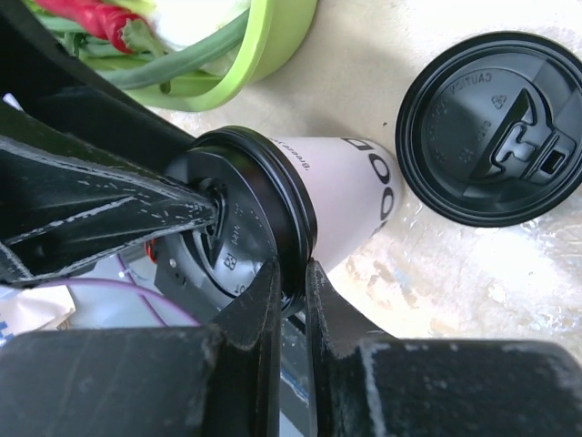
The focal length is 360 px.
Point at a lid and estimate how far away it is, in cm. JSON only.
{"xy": [489, 122], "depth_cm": 18.1}
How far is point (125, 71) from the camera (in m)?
0.194
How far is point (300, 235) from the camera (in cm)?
13.6
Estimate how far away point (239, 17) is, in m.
0.176
